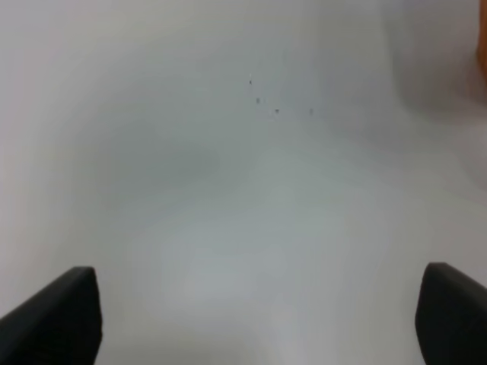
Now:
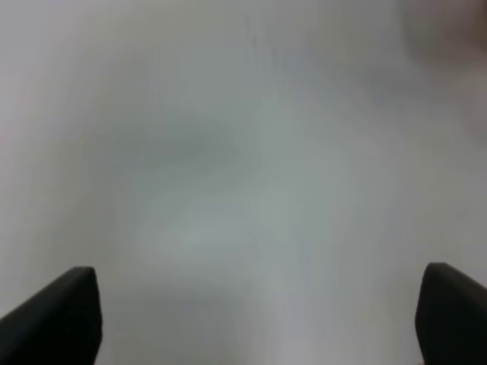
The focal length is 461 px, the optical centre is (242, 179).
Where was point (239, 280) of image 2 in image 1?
[247, 334]
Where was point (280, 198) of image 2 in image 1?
[285, 249]
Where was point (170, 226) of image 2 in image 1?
[178, 280]
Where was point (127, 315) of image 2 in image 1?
out of view
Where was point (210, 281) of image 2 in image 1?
[218, 335]
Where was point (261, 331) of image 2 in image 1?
out of view
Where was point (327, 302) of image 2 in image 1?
[335, 355]
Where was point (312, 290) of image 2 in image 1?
[319, 343]
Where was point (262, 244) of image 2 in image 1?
[268, 296]
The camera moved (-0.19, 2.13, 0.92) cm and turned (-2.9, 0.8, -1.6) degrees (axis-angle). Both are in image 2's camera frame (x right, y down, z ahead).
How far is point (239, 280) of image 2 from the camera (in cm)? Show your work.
Same point in image 1: (247, 334)
Lens distortion: small
Without the rotation = (247, 334) rotated by (2.9, -0.8, 1.6) degrees = (237, 308)
Disparity in y = 308 - 280 = 28 px
Pixels from centre = 308 - 179 = 129 px
Depth = (focal length * move down - pixels from centre * move ahead) / disparity = (461 * 2.13 - 129 * 0.92) / 28 = (981.93 - 118.68) / 28 = 863.25 / 28 = 30.8 cm
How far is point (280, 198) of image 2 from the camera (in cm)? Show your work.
Same point in image 1: (285, 249)
Lens distortion: small
Without the rotation = (285, 249) rotated by (2.9, -0.8, 1.6) degrees = (277, 226)
Disparity in y = 226 - 198 = 28 px
Pixels from centre = 226 - 179 = 47 px
Depth = (focal length * move down - pixels from centre * move ahead) / disparity = (461 * 2.13 - 47 * 0.92) / 28 = (981.93 - 43.24) / 28 = 938.69 / 28 = 33.5 cm
